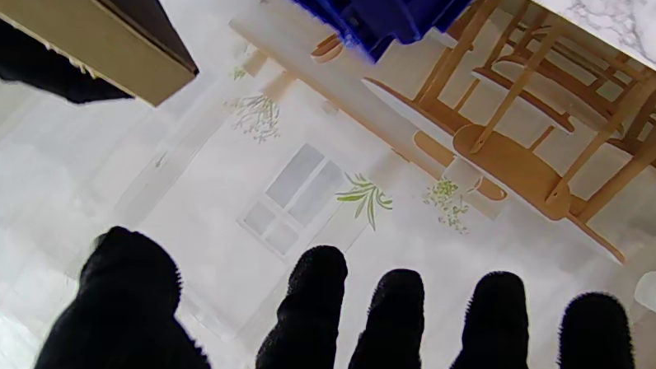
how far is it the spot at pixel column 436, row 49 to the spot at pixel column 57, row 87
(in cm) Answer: 51.0 centimeters
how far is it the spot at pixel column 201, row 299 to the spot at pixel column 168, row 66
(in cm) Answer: 45.8 centimeters
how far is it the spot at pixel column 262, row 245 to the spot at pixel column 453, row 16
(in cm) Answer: 44.1 centimeters
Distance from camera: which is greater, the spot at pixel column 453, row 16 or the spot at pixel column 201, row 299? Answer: the spot at pixel column 201, row 299
